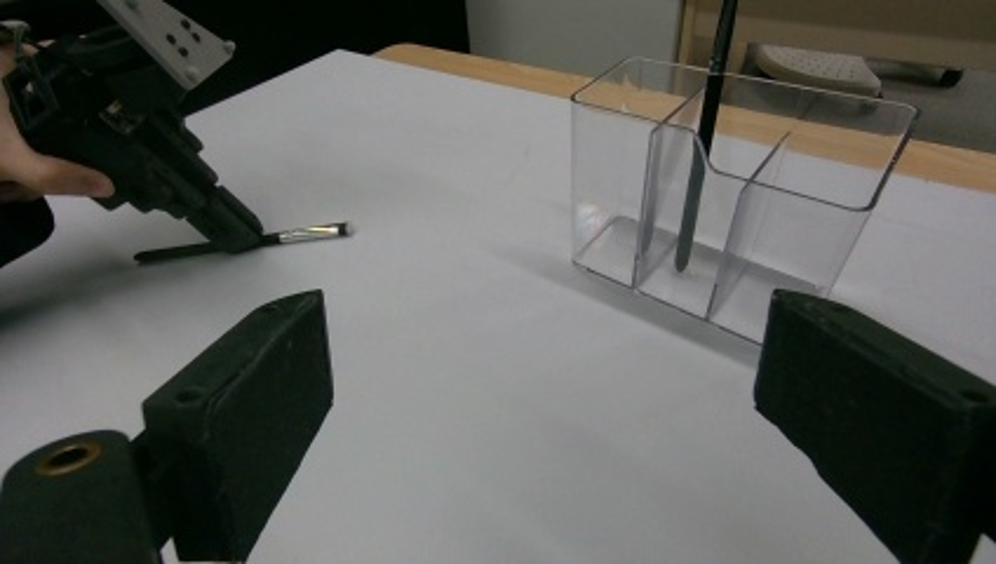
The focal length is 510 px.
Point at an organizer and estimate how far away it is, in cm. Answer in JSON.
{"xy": [792, 170], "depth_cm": 24.1}
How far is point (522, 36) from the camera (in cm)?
164.0
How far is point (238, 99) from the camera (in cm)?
54.1
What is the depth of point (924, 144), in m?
0.391
